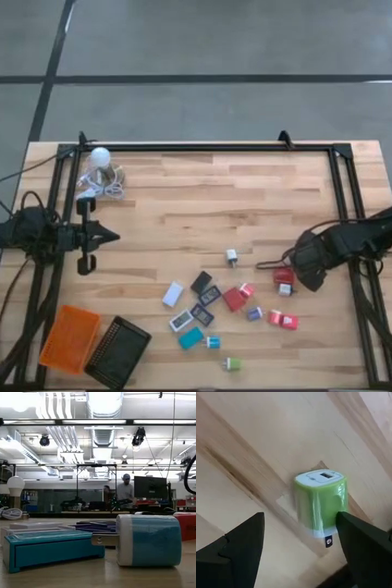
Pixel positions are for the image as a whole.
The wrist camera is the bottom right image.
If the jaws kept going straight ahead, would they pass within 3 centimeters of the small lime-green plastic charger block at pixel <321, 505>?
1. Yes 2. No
1.
